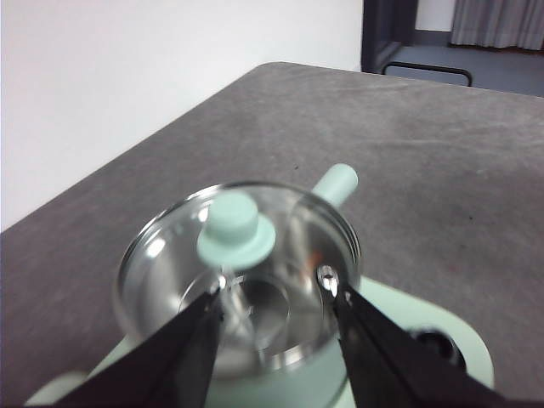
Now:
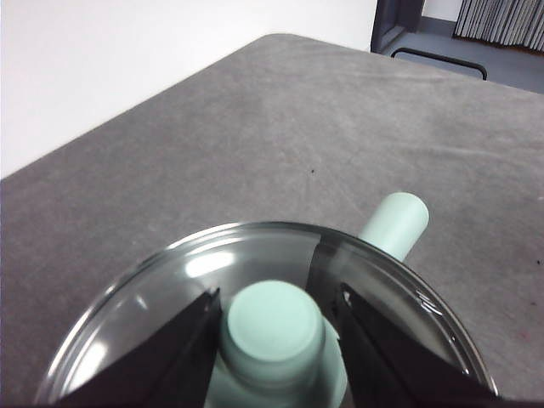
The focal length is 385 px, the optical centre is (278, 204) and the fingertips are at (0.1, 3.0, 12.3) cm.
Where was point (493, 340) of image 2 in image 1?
[429, 272]
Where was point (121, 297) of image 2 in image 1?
[159, 225]
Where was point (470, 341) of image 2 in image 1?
[354, 234]
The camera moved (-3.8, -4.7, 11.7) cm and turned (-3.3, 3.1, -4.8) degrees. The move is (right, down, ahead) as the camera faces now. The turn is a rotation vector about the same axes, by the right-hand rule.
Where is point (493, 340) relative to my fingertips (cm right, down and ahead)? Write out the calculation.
Match in image 1: (429, 272)
Lens distortion: small
With the camera's turn undone = (429, 272) rotated by (3.3, -3.1, 4.8) degrees = (399, 259)
Parallax in x = 399 - 493 = -94 px
Pixels from centre = 399 - 278 = 121 px
Depth = (focal length × move right - pixels from centre × move ahead) / parallax = (385 × (-3.8) - 121 × 11.7) / (-94) = (-1463 - 1415.7) / (-94) = -2878.7 / (-94) = 30.6 cm
Right of the camera = (x - centre x) × depth / focal length = (493 - 278) × 30.6 / 385 = 17.1 cm
Down from the camera = (y - centre y) × depth / focal length = (340 - 204) × 30.6 / 385 = 10.8 cm
From the fingertips = (right, down, depth) - fingertips = (17.1, 10.8, 30.6) - (0.1, 3.0, 12.3) = (17.0, 7.8, 18.3) cm
Would closing now pinch that exact spot? no
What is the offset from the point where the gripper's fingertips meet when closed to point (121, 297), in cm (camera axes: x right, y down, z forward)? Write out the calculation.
Match in image 1: (159, 225)
Lens distortion: small
With the camera's turn undone = (159, 225) rotated by (3.3, -3.1, 4.8) degrees = (135, 192)
Parallax in y = 192 - 297 = -105 px
Pixels from centre = 192 - 204 = -12 px
Depth = (focal length × move down - pixels from centre × move ahead) / parallax = (385 × (-4.7) - (-12) × 11.7) / (-105) = (-1809.5 - (-140.4)) / (-105) = -1669.1 / (-105) = 15.9 cm
Right of the camera = (x - centre x) × depth / focal length = (121 - 278) × 15.9 / 385 = -6.5 cm
Down from the camera = (y - centre y) × depth / focal length = (297 - 204) × 15.9 / 385 = 3.8 cm
From the fingertips = (right, down, depth) - fingertips = (-6.5, 3.8, 15.9) - (0.1, 3.0, 12.3) = (-6.6, 0.8, 3.6) cm
Would closing now pinch that exact spot? no
